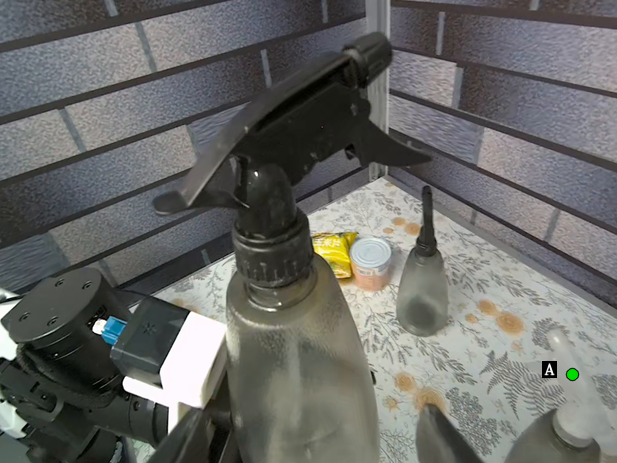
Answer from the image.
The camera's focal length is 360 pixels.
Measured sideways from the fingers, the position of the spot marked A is 233 mm to the right.
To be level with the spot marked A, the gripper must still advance 169 mm.
